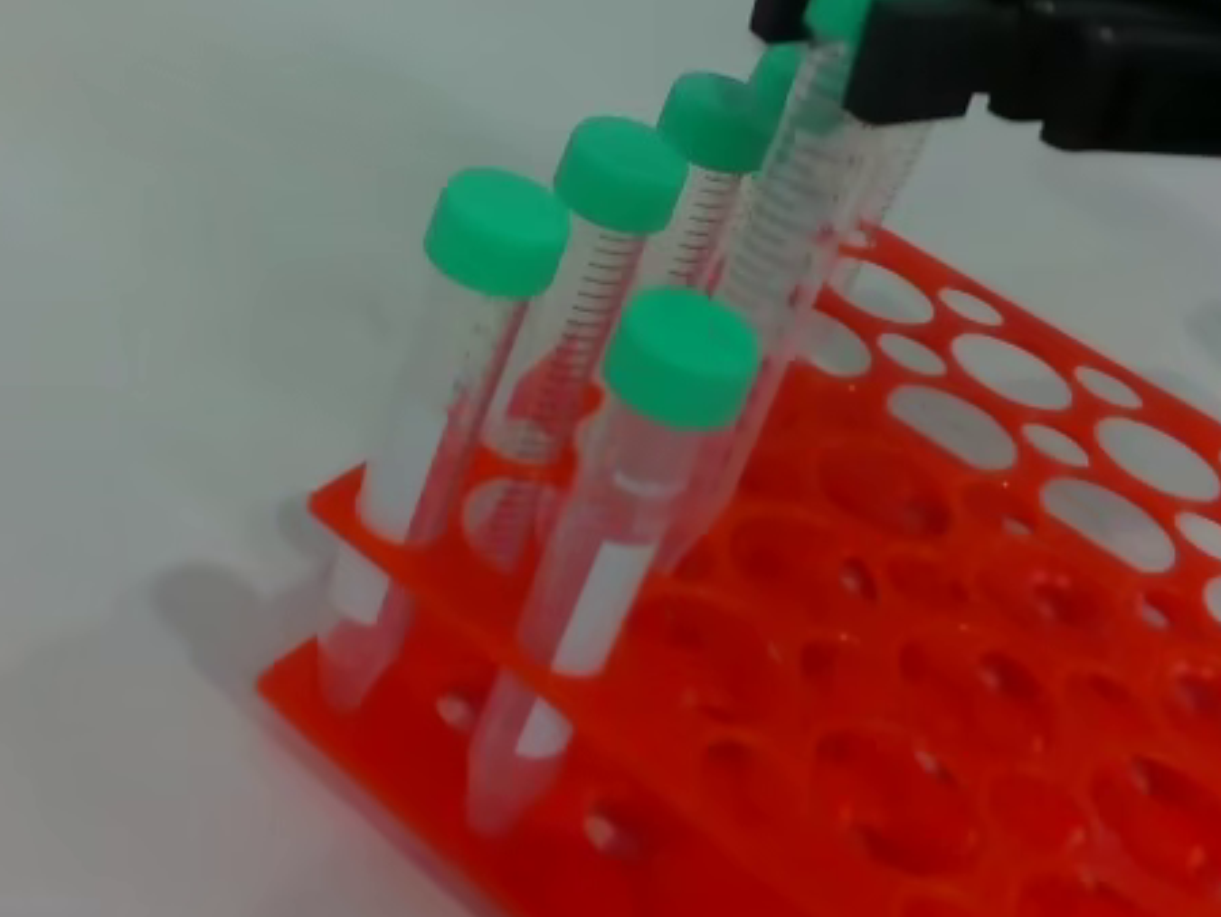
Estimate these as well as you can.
**Question:** To put the test tube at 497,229 where the green cap at 685,356 is, should it go right or left in the photo?
**Answer:** right

**Question:** Quick check: is the green cap at 685,356 more than 1.9 inches wide? Write 1 for yes and 0 for no.
**Answer:** 0

